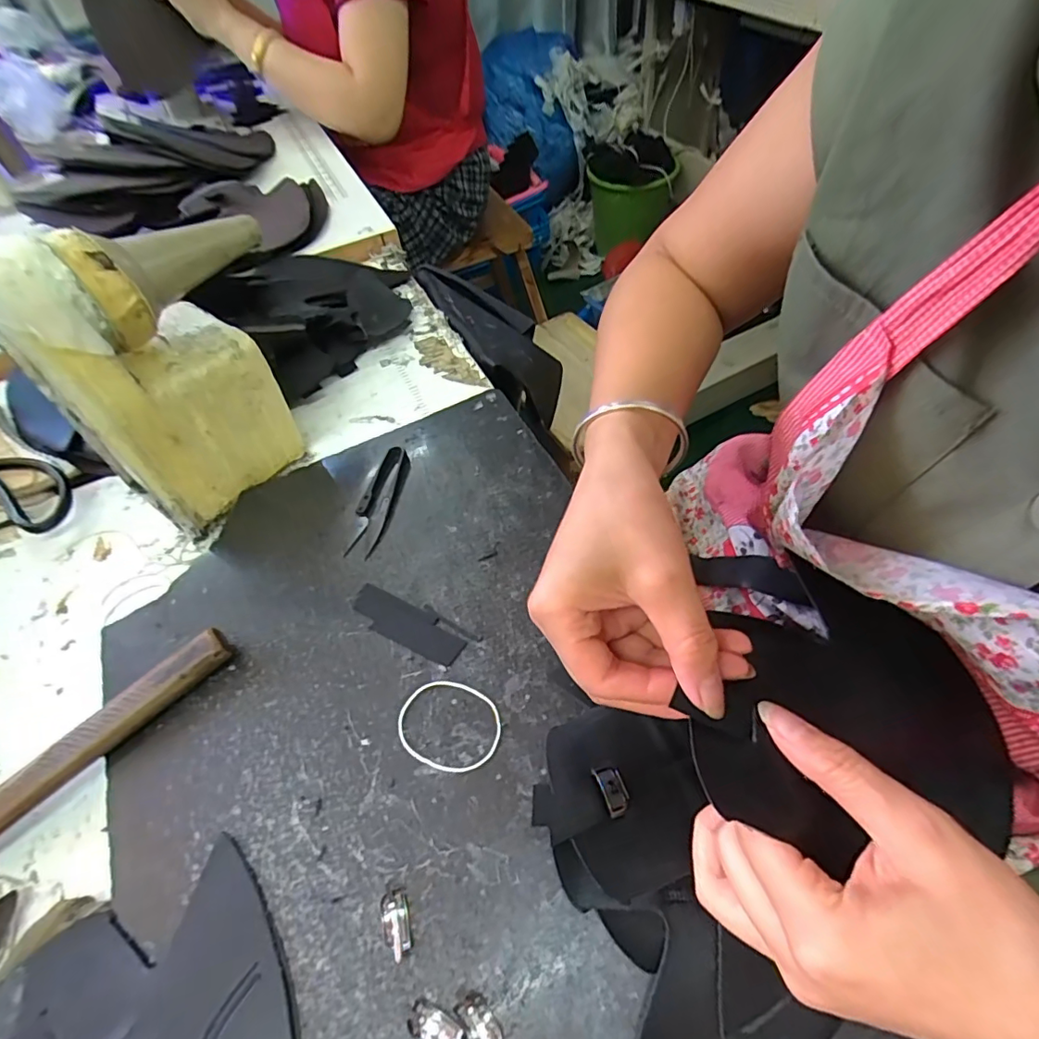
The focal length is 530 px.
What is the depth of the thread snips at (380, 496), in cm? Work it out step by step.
Opposite edges: (404, 448), (364, 558)
True size ~ 9.1 cm
Apparent size = sqrt((404 - 364)**2 + (558 - 448)**2) = 117 px
Distance = focal length * true size / apparent size = 530 * 9.1 / 117 = 41.2 cm
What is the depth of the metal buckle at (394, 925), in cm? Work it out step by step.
Opposite edges: (391, 888), (400, 962)
True size ~ 3.6 cm
Apparent size = sqrt((400 - 391)**2 + (962 - 888)**2) = 75 px
Distance = focal length * true size / apparent size = 530 * 3.6 / 75 = 25.4 cm
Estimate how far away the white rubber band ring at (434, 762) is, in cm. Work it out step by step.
Opposite edges: (396, 727), (503, 727)
True size ~ 6.3 cm
Apparent size = 503 - 396 = 107 px
Distance = focal length * true size / apparent size = 530 * 6.3 / 107 = 31.2 cm
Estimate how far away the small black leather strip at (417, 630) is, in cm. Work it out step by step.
Opposite edges: (356, 596), (461, 652)
True size ~ 7.9 cm
Apparent size = sqrt((461 - 356)**2 + (652 - 596)**2) = 119 px
Distance = focal length * true size / apparent size = 530 * 7.9 / 119 = 35.2 cm
